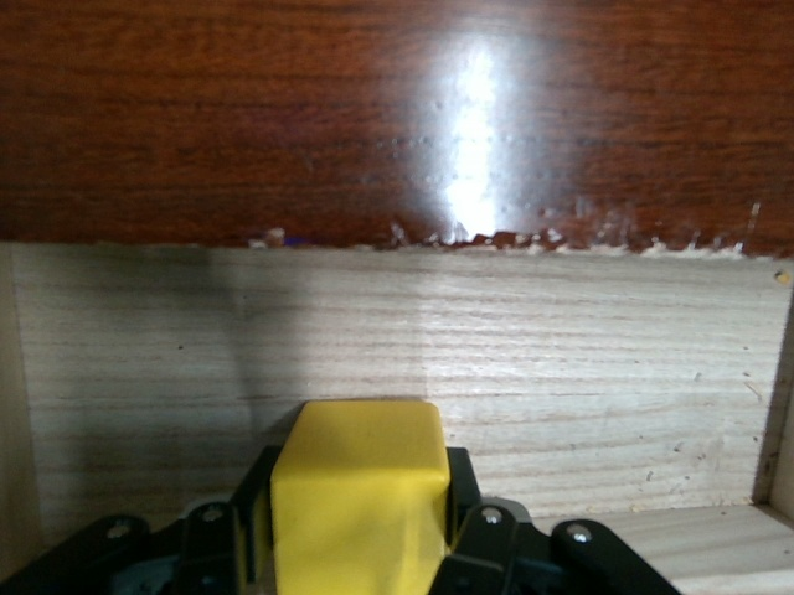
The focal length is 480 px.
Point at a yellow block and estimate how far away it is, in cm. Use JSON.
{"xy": [360, 486], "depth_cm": 13.1}
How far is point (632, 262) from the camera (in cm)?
18.8
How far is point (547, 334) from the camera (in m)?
0.188
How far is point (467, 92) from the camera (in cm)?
8.4
